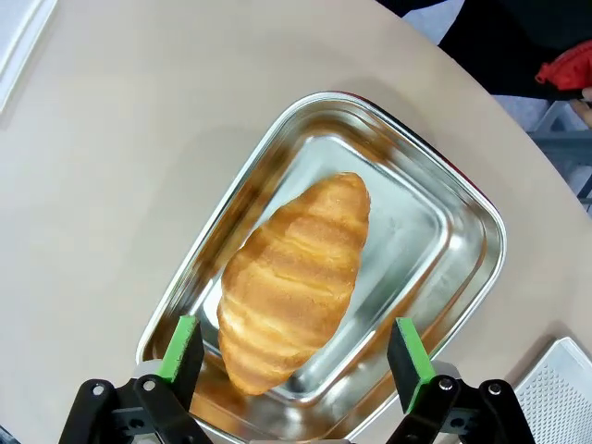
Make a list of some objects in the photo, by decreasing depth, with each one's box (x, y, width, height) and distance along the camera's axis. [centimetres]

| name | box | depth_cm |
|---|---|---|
| silver metal tray | [137, 92, 369, 348] | 18.8 |
| golden brown croissant | [217, 173, 153, 222] | 15.7 |

